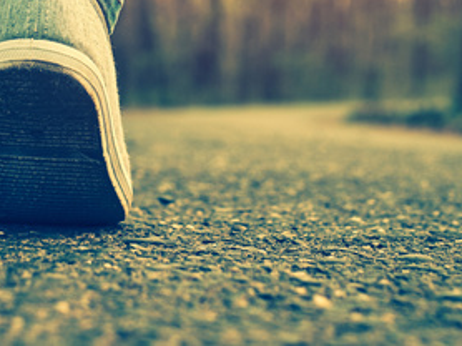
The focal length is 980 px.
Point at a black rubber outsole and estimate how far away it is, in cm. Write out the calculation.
Position in the image: (42, 150)
Edges: (7, 69), (73, 223)
Apparent size = sqrt((73 - 7)^2 + (223 - 69)^2) = 168 px
Physical size: about 10.8 cm
Distance = focal length * physical size / apparent size = 980 * 10.8 / 168 = 63.0 cm
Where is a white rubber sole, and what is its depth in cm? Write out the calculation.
Position in the image: (47, 192)
Edges: (32, 40), (58, 222)
Apparent size = sqrt((58 - 32)^2 + (222 - 40)^2) = 184 px
Physical size: about 11.9 cm
Distance = focal length * physical size / apparent size = 980 * 11.9 / 184 = 63.4 cm
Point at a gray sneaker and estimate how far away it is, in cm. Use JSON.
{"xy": [47, 107], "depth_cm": 61.3}
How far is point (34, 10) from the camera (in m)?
0.63
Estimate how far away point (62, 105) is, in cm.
61.3
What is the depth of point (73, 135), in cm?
62.3
